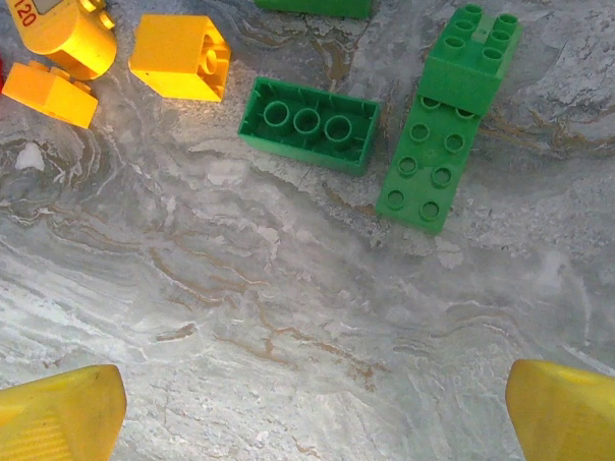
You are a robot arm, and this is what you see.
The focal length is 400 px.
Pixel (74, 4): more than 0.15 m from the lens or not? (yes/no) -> yes
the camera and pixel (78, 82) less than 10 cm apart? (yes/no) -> no
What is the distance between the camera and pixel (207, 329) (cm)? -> Approximately 21.3 cm.
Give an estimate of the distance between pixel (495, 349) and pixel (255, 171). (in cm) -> Looks like 15.0 cm.
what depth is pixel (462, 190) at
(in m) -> 0.194 m or so.
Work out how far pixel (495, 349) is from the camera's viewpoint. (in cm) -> It's roughly 18.3 cm from the lens.
